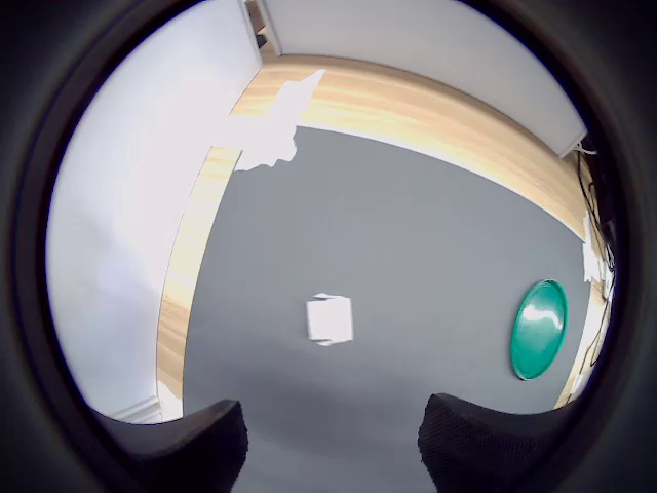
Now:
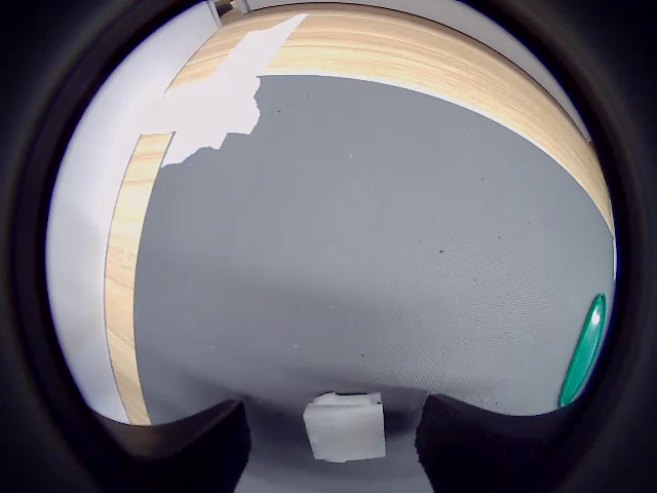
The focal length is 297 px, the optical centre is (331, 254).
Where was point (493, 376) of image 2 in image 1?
[420, 304]
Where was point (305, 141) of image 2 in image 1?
[319, 168]
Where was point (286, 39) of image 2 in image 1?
[312, 95]
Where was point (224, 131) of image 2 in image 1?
[275, 157]
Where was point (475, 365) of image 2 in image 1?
[405, 292]
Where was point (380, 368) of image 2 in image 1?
[348, 283]
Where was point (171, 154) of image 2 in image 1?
[241, 163]
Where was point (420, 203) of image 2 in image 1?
[374, 203]
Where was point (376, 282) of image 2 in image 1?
[348, 238]
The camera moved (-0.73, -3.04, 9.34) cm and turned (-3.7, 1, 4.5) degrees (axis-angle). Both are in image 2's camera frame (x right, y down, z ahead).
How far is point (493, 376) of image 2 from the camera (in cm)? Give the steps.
Match in image 1: (420, 304)
Lens distortion: too large to triangulate
Depth ≈ 8.0 cm
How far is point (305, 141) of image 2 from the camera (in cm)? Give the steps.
Match in image 1: (319, 168)
Lens distortion: too large to triangulate
Depth ≈ 9.2 cm
